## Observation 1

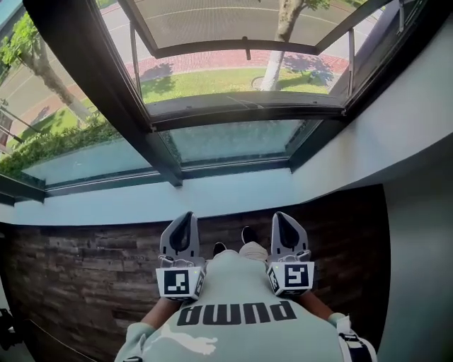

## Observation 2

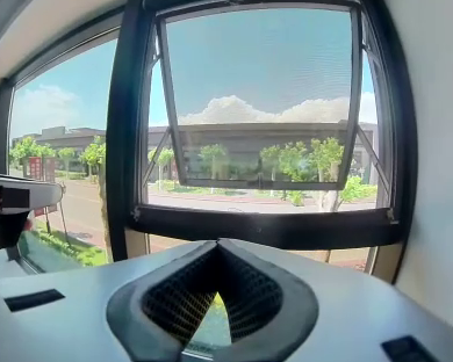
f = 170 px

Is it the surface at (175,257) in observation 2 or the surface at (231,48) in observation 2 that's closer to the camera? the surface at (175,257) in observation 2
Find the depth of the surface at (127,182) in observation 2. 52.3 centimeters
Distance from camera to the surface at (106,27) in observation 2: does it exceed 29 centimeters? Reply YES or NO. YES
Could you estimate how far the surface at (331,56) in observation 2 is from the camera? 51.0 centimeters
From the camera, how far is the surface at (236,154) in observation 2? 76.8 centimeters
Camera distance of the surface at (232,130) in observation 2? 72.0 centimeters
